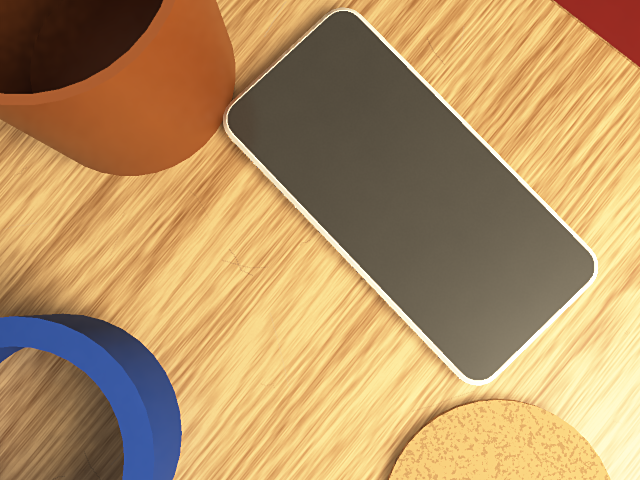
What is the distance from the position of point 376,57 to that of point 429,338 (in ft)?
0.375

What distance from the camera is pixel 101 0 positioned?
30.4 centimetres

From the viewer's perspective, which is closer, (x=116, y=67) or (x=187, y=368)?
(x=116, y=67)

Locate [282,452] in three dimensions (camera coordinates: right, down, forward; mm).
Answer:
(-15, 84, 293)

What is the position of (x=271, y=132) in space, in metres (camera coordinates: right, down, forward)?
(-0.019, -0.043, 0.295)

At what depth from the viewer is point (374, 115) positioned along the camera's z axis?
0.295 meters

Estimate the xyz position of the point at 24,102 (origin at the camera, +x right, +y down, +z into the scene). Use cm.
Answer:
(-7.7, -3.6, 19.2)

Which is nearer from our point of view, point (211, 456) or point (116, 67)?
point (116, 67)

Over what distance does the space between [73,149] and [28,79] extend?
0.226ft

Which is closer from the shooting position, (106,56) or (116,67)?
(116,67)

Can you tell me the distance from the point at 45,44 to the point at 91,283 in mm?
100

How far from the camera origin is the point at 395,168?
0.963ft

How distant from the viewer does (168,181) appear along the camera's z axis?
0.990 feet

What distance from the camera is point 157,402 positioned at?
0.264 meters

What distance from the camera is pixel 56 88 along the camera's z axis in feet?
0.987

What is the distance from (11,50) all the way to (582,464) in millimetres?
273

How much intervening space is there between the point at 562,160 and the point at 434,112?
57 mm

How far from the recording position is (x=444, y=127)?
0.967 ft

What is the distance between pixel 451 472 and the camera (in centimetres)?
28.8

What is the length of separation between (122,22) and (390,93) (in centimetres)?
11.4

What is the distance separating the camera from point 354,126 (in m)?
0.295
